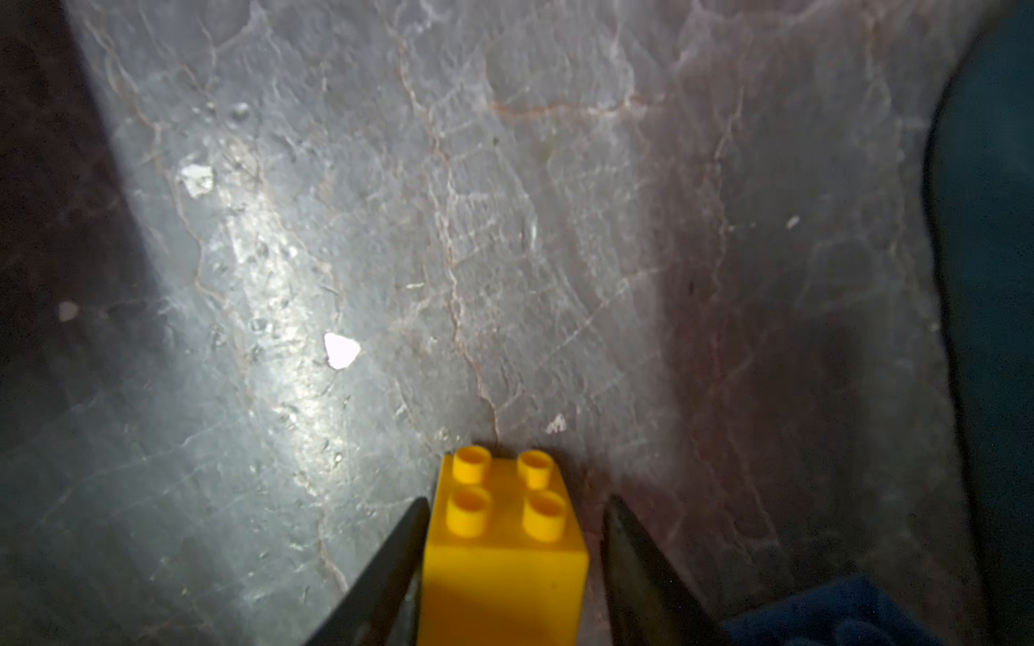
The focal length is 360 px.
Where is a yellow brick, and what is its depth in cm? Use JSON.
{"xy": [504, 582], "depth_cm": 6.9}
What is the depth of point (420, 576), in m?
0.09
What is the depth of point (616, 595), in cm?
6.8
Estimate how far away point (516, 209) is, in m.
0.09
